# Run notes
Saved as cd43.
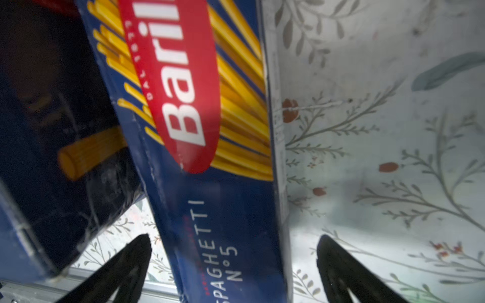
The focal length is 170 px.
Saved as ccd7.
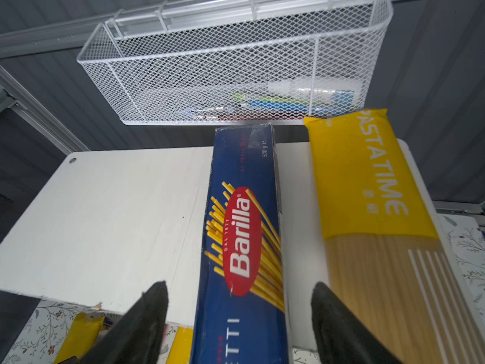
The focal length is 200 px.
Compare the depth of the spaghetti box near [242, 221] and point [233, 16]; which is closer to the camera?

The spaghetti box near [242, 221].

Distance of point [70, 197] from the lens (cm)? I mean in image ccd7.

Roughly 28.9 centimetres.

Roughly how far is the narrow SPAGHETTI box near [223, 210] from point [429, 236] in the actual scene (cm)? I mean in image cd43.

Roughly 12.0 centimetres.

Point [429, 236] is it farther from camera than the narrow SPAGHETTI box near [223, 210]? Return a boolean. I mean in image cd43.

True

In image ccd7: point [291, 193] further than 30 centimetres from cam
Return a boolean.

False

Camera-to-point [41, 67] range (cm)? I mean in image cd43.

Roughly 6.1 centimetres.

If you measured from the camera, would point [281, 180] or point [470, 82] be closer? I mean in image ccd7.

Point [281, 180].

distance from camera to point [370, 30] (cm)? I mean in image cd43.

Roughly 7.5 centimetres.

